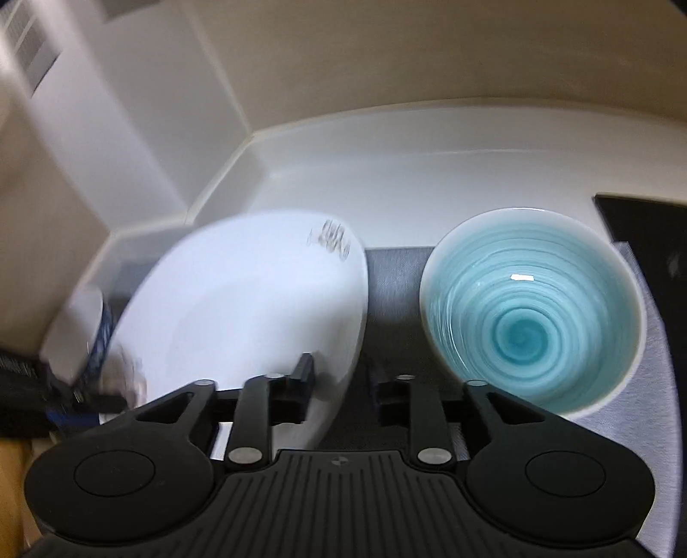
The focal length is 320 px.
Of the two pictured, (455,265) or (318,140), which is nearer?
(455,265)

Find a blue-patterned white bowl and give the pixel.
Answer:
[82,335]

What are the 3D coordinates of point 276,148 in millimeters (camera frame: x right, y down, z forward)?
(-72, -162, 342)

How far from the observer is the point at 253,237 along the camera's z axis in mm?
246

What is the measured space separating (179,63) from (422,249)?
0.954 ft

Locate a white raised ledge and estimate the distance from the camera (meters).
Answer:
[430, 172], 0.277 meters

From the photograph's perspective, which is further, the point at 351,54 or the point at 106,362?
the point at 351,54

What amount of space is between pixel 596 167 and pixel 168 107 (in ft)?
1.366

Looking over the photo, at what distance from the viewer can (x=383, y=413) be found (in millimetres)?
90

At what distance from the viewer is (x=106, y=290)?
0.993 feet

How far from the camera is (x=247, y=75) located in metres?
0.278

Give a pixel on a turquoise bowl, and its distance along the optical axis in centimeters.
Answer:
(533, 318), 15.4 centimeters

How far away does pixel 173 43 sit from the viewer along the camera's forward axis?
8.21 inches

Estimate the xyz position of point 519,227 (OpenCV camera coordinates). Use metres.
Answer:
(0.100, -0.032, 0.151)

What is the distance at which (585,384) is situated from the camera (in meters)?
0.117

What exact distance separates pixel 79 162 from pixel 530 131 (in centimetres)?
46.4

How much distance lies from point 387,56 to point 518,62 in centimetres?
12.8

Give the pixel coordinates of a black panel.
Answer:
(644,223)

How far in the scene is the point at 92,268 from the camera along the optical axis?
0.960ft

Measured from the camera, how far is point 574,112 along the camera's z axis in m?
0.213

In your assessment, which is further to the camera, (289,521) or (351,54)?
(351,54)
